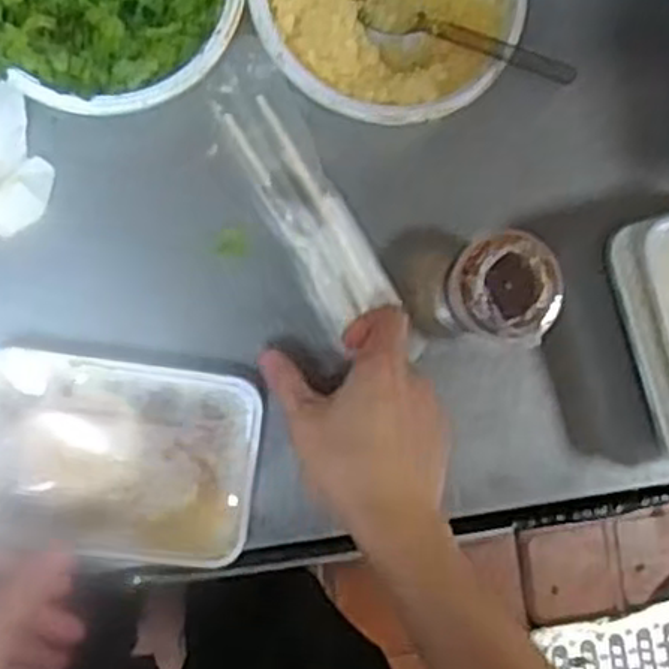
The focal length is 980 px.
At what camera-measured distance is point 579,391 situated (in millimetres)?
732

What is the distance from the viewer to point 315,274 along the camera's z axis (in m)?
0.622

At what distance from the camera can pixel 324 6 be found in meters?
0.602

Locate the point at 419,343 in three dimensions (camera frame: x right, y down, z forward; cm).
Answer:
(5.4, 0.6, 64.2)

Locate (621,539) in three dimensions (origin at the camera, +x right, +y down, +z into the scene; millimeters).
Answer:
(427, 308, 1538)

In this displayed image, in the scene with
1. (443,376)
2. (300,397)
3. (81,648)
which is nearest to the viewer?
(81,648)

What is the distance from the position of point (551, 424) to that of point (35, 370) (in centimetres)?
33.2

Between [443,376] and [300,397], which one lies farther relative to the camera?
[443,376]

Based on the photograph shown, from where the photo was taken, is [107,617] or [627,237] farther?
[627,237]

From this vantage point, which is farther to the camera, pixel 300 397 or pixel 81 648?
pixel 300 397

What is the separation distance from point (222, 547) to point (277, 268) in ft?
0.582

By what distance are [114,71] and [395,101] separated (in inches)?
6.71

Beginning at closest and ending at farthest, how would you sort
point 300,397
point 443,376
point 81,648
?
point 81,648, point 300,397, point 443,376

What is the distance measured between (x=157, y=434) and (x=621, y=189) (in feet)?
1.189

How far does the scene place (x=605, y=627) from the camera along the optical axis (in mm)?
1544

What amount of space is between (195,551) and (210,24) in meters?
0.312

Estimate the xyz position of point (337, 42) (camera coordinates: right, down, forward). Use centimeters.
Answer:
(0.1, -17.9, 60.4)

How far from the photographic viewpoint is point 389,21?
24.07 inches

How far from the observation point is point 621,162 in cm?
70.0

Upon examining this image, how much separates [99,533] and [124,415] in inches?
2.80

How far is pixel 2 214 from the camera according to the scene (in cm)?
57.9

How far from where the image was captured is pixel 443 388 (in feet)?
2.106

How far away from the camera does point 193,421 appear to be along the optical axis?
57.9 cm
